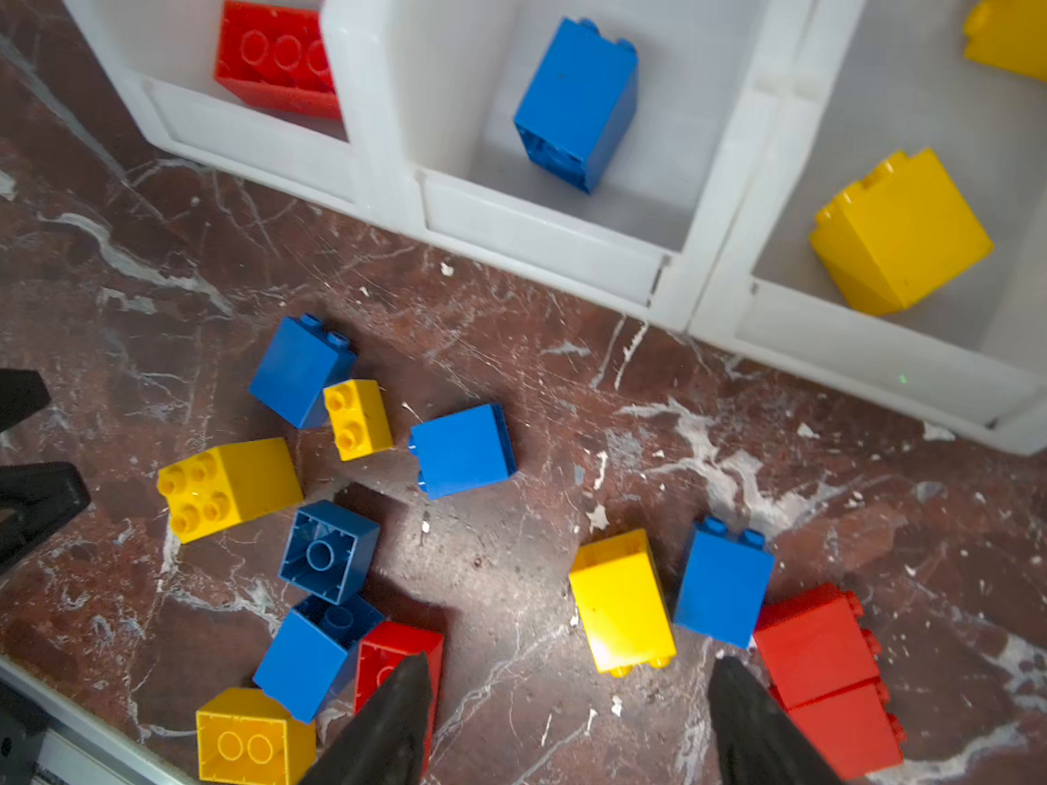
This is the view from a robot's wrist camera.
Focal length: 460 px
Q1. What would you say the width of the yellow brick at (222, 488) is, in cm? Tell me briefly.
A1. roughly 3.1 cm

